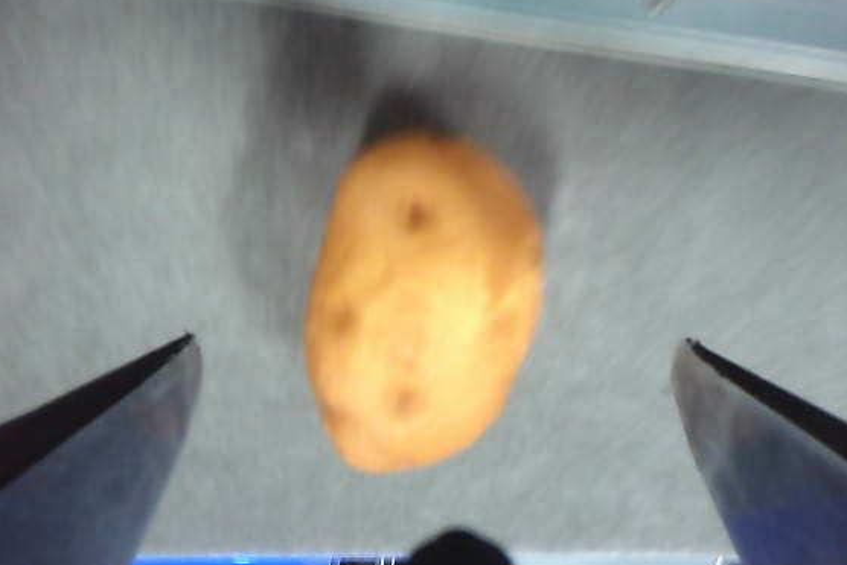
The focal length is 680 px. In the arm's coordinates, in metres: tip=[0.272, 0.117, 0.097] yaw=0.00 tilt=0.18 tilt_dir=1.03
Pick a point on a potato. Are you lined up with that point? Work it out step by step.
Potato: at (424, 297)
Spot straight below the gripper: (436, 301)
Offset right in the image ≈ -0.003 m
Offset up in the image ≈ 0.001 m
Image right, in the arm's axes = (cos(yaw), sin(yaw)) = (cos(0.00), sin(0.00)) = (1.000, 0.000)
Image up, in the arm's axes = (-sin(yaw), cos(yaw)) = (0.000, 1.000)
Move = offset right × image right + offset up × image up = -0.003 × (1.000, 0.000) + 0.001 × (0.000, 1.000) = (-0.003, 0.001) m
Target = tip + move = (0.272, 0.117) + (-0.003, 0.001) = (0.269, 0.118) m
Length of the move = √((-0.003)² + 0.001²) = 0.003 m
Lined up (within 0.02 m)? 0.003 < 0.02, so yes
